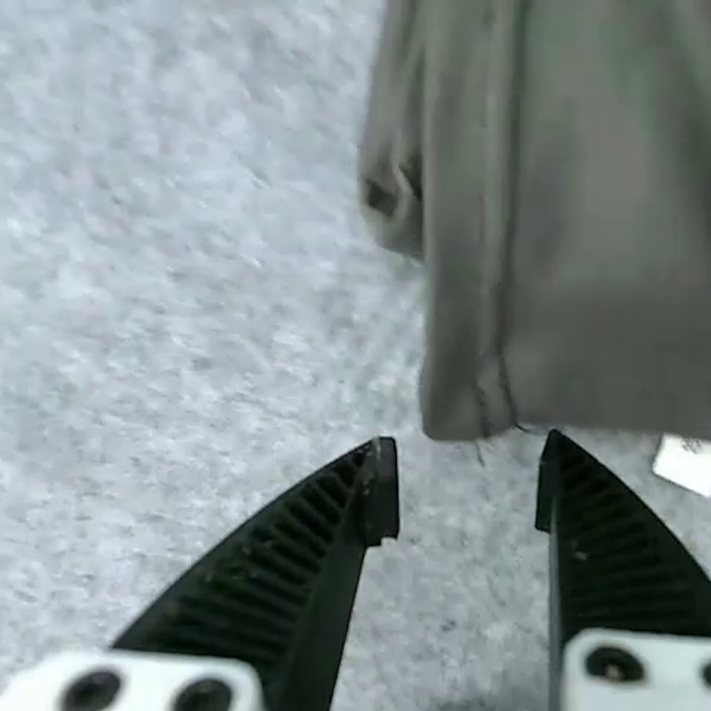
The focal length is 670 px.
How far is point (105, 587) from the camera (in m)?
0.180
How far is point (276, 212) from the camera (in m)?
0.147
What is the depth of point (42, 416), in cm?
16.4
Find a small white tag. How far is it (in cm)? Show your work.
Pixel: (689, 461)
Opposite edges: (678, 487), (697, 440)
Size in the image = sqrt((697 - 678)^2 + (487 - 440)^2) = 51 px
Physical size ≈ 1.3 cm
Depth = focal length * physical size / size in the image = 670 * 1.3 / 51 = 17.1 cm
